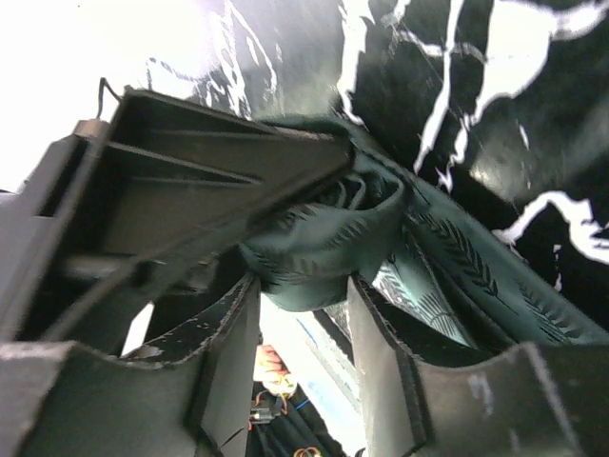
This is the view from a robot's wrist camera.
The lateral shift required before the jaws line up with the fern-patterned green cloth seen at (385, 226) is 0.03 m to the right.
